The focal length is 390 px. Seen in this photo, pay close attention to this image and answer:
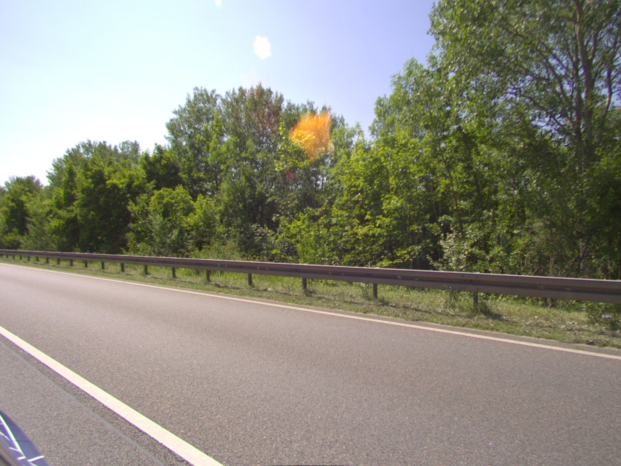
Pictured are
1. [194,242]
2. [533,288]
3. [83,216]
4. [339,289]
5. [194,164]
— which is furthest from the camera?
[194,164]

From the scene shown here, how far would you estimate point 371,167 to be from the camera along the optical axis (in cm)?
1558

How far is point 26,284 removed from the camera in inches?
505

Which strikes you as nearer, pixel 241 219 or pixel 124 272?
pixel 124 272

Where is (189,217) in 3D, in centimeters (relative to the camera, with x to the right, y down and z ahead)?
(-724, -92, 2326)

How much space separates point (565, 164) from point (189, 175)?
25894 millimetres

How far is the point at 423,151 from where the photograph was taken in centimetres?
1452

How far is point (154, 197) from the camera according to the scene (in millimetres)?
25725

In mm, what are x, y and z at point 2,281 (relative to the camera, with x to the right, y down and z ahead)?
(-11086, 1700, 13995)

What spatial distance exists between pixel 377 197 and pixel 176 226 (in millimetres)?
12192

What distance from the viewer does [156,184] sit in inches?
1107

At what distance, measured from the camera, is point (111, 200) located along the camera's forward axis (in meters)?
24.8

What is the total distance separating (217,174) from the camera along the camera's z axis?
92.1ft

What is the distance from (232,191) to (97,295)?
12.7m

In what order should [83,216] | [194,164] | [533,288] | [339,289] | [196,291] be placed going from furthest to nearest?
[194,164] → [83,216] → [196,291] → [339,289] → [533,288]

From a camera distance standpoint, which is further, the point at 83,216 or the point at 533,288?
the point at 83,216

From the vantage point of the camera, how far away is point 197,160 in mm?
30093

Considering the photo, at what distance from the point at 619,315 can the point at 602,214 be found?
13.8 ft

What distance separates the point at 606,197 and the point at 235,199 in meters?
17.5

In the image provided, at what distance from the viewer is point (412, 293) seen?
8.94 m

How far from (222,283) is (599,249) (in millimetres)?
9121

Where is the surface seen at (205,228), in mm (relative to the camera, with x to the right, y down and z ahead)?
(-5572, -241, 20562)
